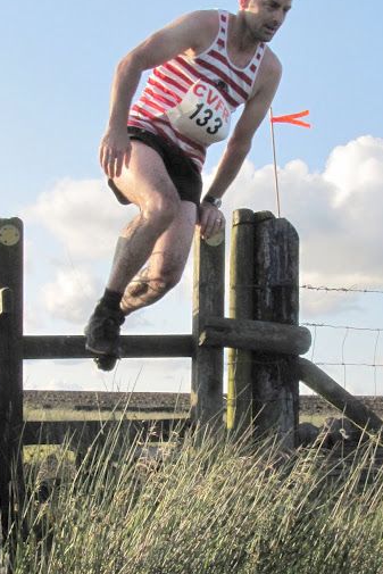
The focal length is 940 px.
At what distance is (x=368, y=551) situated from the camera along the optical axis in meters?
3.89

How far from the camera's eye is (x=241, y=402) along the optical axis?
587 centimetres

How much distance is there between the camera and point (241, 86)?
5.18m

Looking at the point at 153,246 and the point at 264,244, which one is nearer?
the point at 153,246

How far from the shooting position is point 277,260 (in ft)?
19.6

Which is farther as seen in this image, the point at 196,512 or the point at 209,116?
the point at 209,116

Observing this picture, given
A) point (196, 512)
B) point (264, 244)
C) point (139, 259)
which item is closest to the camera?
point (196, 512)

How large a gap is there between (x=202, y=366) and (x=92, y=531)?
2.48 m

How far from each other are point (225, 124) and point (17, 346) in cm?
178

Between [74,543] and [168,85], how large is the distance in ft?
8.66

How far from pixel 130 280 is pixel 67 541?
5.87 ft

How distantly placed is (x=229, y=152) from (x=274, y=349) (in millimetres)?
1231

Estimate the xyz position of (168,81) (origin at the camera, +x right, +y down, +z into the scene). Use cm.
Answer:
(-12, -111, 509)

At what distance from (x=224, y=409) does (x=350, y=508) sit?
1706 millimetres

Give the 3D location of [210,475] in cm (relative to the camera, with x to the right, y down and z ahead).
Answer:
(8, 77, 383)

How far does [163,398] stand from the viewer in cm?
1927

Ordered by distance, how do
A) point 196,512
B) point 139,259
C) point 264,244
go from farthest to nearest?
1. point 264,244
2. point 139,259
3. point 196,512

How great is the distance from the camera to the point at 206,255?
19.4 ft

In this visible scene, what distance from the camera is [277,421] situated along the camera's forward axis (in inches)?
228

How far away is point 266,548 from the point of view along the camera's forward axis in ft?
11.8

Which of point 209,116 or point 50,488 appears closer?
point 50,488

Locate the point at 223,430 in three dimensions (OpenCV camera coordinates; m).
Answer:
(0.18, 0.79, 5.20)

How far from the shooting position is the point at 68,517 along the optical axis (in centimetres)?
351
